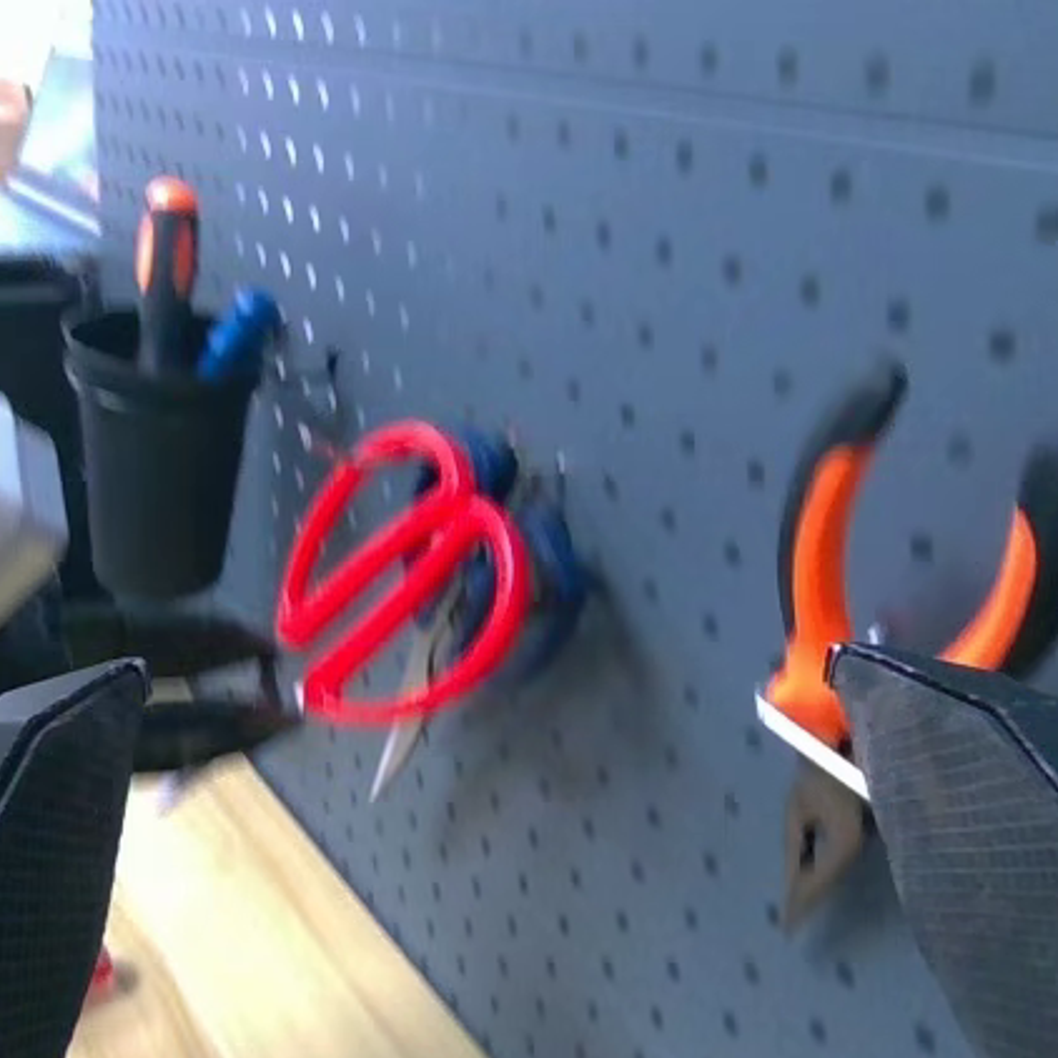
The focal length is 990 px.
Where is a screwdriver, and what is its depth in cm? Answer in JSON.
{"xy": [166, 244], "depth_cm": 39.7}
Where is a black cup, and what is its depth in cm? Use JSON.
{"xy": [166, 437], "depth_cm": 39.9}
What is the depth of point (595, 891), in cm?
34.4
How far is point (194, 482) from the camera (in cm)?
41.9
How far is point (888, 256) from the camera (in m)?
0.21
